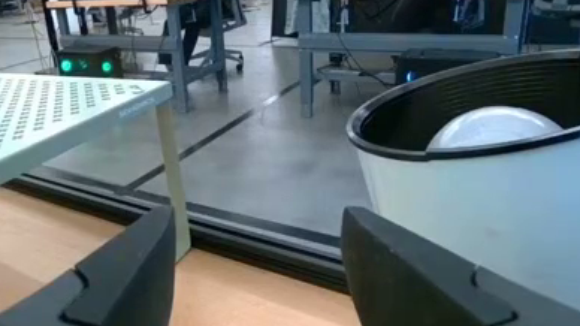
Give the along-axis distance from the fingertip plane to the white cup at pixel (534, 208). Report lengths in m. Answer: Around 0.032 m forward.
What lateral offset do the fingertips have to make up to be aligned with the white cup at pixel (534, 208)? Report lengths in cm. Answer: 8.3 cm right, approximately.
